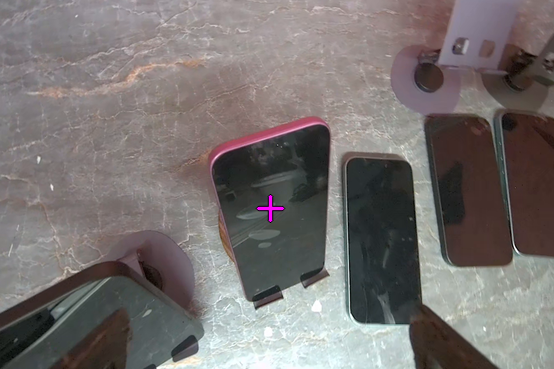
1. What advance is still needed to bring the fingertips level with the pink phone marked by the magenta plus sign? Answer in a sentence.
Along the tool axis, the pink phone marked by the magenta plus sign sits beyond the tool tip by 8.3 centimeters.
